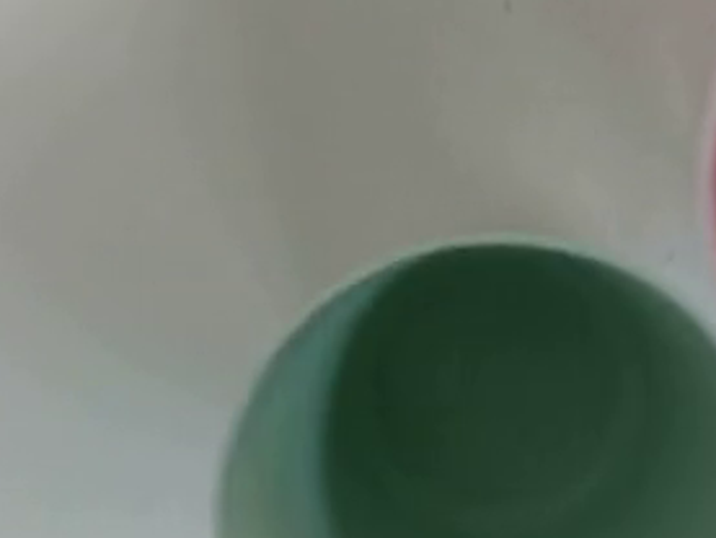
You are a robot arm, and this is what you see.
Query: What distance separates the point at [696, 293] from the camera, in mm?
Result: around 310 millimetres
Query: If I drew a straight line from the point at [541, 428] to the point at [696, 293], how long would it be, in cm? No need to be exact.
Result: around 4 centimetres
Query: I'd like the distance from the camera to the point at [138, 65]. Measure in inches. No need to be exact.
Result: around 13 inches
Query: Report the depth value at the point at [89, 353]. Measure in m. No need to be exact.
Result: around 0.33 metres
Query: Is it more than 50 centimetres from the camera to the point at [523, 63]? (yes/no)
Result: no
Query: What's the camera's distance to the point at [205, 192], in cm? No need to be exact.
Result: around 32 centimetres
